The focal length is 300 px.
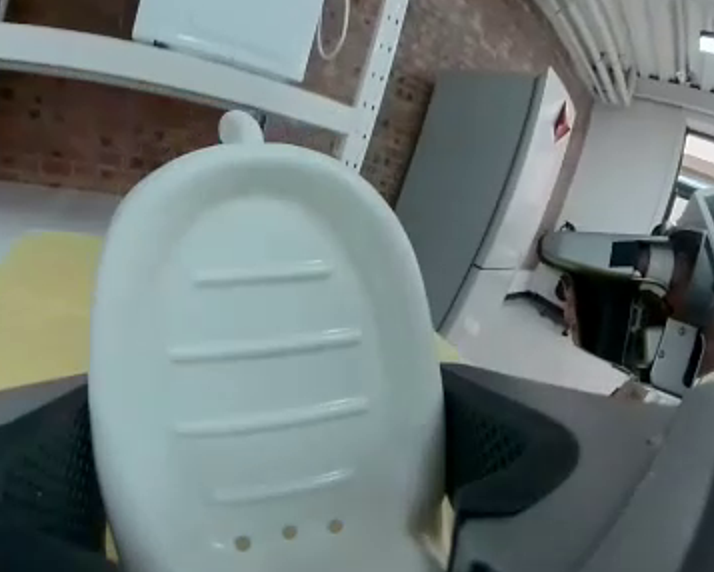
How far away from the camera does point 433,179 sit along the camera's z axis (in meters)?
1.37

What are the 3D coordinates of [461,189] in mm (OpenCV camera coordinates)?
(461, -400, 1284)

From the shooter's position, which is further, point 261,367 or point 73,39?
point 73,39

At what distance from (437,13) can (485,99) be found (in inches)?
22.33

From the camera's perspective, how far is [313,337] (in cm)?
8.3

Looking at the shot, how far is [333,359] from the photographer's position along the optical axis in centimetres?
8.5

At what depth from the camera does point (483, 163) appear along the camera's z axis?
1203 millimetres

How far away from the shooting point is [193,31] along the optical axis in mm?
290

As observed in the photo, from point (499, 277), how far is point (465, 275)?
241 mm

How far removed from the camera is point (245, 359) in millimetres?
75

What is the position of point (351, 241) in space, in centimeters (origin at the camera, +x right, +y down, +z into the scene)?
(-0.2, -1.3, 8.9)

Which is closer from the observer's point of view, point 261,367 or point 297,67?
point 261,367

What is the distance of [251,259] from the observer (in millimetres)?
77

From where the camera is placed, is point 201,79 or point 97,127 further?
point 97,127

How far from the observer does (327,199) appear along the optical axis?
0.276 feet

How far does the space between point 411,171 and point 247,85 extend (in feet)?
3.89

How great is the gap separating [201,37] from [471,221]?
119.7cm

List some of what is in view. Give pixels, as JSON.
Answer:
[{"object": "smooth soap dish", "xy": [267, 381]}]
